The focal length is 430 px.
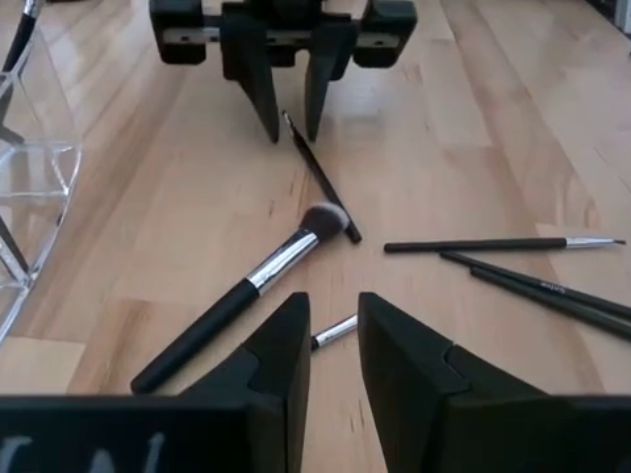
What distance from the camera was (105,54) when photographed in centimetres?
38.3

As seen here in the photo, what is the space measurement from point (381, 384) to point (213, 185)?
0.207 meters

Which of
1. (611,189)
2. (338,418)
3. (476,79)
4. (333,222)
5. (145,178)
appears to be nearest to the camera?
(338,418)

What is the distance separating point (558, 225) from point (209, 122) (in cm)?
24.3

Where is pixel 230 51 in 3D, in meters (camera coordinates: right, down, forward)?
(-0.055, -0.120, 0.274)

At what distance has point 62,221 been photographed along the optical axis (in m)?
0.236

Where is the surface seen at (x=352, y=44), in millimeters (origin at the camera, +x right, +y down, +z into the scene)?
(26, -134, 299)

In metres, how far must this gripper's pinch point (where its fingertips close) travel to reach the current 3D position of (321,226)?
0.120

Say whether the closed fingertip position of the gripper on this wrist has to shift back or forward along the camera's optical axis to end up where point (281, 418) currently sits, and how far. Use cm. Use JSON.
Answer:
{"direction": "back", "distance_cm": 5.2}

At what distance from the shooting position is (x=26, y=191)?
0.249 meters

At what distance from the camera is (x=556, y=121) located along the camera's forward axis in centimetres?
34.6

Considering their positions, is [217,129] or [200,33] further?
[217,129]

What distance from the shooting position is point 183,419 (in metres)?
0.034

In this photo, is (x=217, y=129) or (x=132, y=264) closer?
(x=132, y=264)

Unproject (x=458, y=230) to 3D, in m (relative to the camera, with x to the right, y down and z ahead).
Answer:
(0.083, -0.003, 0.252)

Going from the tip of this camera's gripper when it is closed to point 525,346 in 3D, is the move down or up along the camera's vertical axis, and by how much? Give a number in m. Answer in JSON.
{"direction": "down", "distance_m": 0.031}

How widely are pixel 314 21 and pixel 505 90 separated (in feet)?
0.625

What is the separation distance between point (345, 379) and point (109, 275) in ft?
0.421

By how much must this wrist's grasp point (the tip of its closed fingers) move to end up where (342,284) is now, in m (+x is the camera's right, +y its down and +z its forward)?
(0.008, 0.004, 0.110)

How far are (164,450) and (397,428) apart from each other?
0.052 m

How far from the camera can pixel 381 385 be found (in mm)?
84

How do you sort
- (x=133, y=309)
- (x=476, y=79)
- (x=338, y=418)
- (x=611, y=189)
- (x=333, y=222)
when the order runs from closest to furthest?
1. (x=338, y=418)
2. (x=133, y=309)
3. (x=333, y=222)
4. (x=611, y=189)
5. (x=476, y=79)

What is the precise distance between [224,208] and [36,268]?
0.104 metres

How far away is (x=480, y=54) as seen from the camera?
0.427 metres

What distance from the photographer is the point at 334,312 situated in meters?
0.207

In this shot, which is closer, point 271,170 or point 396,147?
point 271,170

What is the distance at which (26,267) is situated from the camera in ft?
0.693
